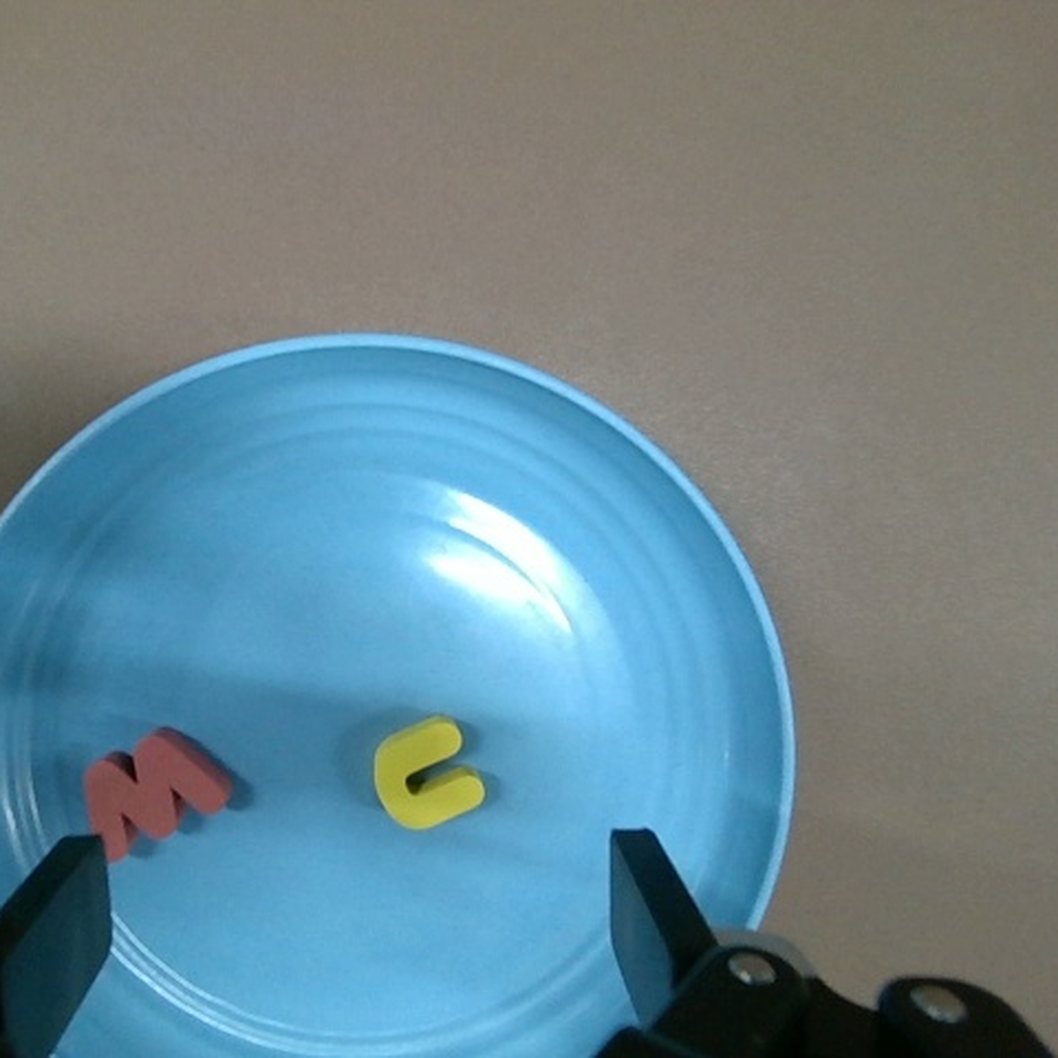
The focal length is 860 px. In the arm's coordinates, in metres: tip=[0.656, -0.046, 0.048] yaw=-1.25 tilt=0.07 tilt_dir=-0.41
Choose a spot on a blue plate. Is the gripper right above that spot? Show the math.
Blue plate: pixel (316, 545)
Where the gripper would land: (362, 760)
Gap right in the image ≈ -0.010 m
Gap up in the image ≈ 0.054 m
Image right, in the arm's axes = (cos(yaw), sin(yaw)) = (cos(-1.25), sin(-1.25)) = (0.315, -0.949)
Image up, in the arm's axes = (-sin(yaw), cos(yaw)) = (0.949, 0.315)
Move = gap right × image right + gap up × image up = -0.010 × (0.315, -0.949) + 0.054 × (0.949, 0.315) = (0.048, 0.027) m
Target = tip + move = (0.656, -0.046) + (0.048, 0.027) = (0.704, -0.019) m
Length of the move = √(0.048² + 0.027²) = 0.055 m
Lined up (within 0.02 m)? 0.055 ≥ 0.02, so no
